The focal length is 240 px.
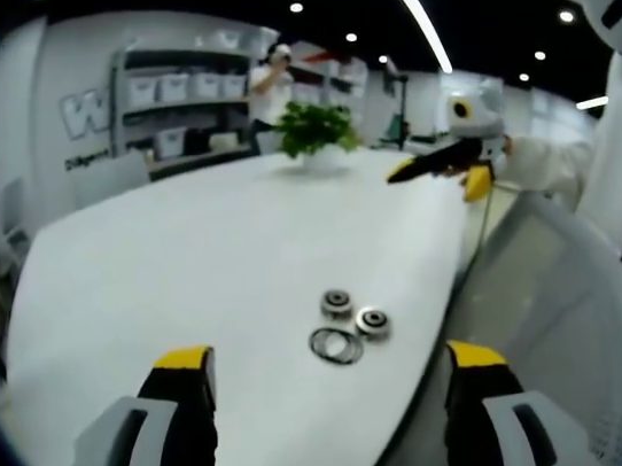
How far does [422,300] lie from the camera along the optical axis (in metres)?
0.31

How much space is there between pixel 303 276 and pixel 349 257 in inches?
3.68

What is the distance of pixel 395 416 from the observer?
0.17m

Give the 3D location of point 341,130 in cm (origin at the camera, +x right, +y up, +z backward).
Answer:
(11.2, 38.8, -85.8)

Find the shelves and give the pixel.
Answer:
(202, 103)

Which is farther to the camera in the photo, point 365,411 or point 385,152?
point 385,152

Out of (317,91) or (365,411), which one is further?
(317,91)

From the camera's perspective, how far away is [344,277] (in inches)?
14.31

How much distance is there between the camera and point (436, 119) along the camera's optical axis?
412.7cm

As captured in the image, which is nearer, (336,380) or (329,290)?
(336,380)

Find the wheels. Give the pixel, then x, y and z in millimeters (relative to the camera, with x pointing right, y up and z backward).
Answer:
(374,321), at (71, -100, -254)

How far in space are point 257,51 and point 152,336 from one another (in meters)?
2.81

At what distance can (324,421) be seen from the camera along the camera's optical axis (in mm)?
166

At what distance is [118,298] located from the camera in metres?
0.29

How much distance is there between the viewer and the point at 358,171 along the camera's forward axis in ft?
3.49

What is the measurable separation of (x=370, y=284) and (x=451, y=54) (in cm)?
553.6

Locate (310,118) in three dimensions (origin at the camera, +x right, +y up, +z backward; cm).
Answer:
(-0.6, 43.6, -86.0)

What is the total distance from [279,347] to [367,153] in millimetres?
1656

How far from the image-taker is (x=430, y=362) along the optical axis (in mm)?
244
